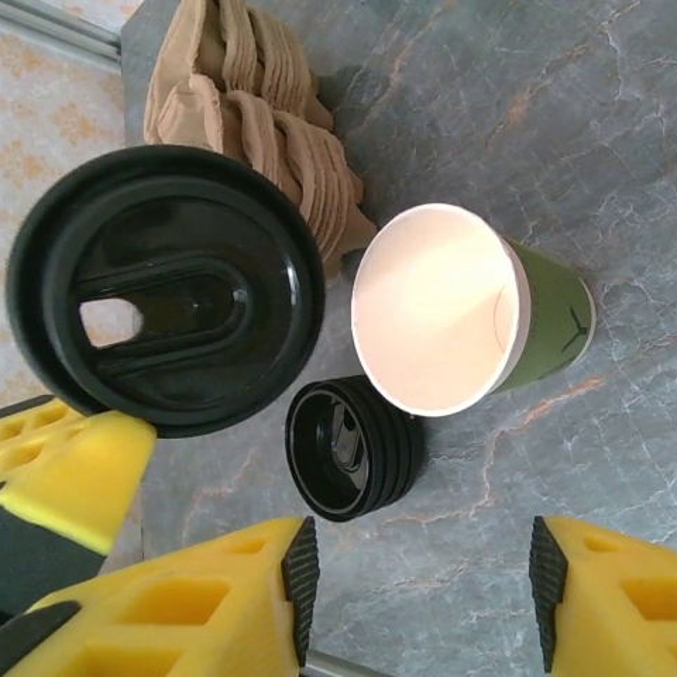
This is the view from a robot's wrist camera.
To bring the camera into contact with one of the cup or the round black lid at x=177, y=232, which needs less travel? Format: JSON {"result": "the round black lid"}
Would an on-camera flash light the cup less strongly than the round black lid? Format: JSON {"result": "yes"}
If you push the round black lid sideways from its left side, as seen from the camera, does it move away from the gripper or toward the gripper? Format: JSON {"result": "toward the gripper"}
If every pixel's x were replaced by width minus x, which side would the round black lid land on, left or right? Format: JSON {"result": "right"}
